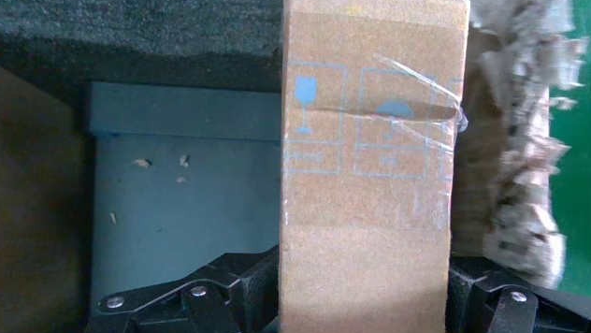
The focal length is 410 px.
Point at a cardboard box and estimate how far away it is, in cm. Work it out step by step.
Pixel: (373, 45)
Endpoints: (283, 202), (449, 205)
Span in pixels = sqrt((449 - 283)^2 + (205 - 202)^2) = 166 px
Real span ≈ 4.9 cm
Depth = focal length * real span / span in pixels = 410 * 4.9 / 166 = 12.1 cm
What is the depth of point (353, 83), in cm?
11.5
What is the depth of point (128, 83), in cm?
31.6
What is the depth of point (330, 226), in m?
0.119
